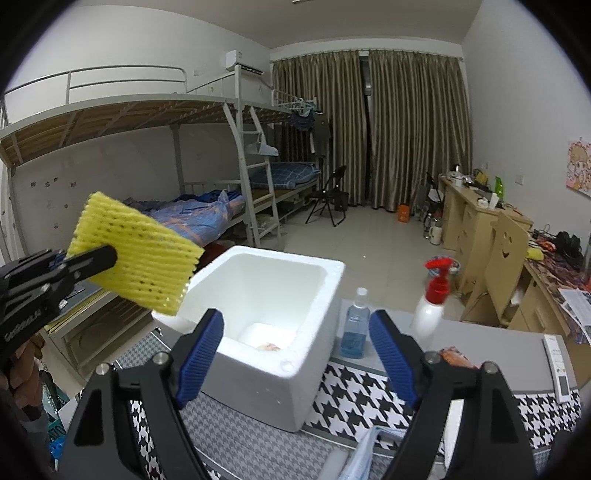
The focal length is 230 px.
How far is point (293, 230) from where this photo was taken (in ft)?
9.203

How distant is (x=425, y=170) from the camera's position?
2.930m

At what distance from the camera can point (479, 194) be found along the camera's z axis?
63.85 inches

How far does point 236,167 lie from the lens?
3.143 metres

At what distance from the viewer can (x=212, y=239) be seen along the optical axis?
143.3 centimetres

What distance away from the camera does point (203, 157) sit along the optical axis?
2.536 metres

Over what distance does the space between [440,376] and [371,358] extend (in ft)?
0.992

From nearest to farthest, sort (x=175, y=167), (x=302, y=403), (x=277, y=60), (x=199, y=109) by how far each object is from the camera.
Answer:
(x=302, y=403)
(x=199, y=109)
(x=175, y=167)
(x=277, y=60)

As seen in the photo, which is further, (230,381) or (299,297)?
(299,297)

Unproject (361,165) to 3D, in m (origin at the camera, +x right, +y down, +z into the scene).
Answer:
(1.061, -1.378, 3.366)

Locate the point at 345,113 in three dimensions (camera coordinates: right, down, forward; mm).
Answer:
(792, -2199, 3082)

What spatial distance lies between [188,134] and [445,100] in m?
3.649

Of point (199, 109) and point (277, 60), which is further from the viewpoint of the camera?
point (277, 60)

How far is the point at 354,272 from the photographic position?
192.0cm

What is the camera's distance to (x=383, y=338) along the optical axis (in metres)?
0.095

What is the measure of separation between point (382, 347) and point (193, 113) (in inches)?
91.93

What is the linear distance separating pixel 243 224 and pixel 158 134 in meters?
1.426

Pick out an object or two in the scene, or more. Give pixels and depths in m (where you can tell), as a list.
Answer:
- remote (557, 369)
- box (273, 332): 0.359 m
- houndstooth cloth (354, 391): 0.274 m
- sleeve (140, 254): 0.147 m
- blue liquid bottle (355, 332): 0.306 m
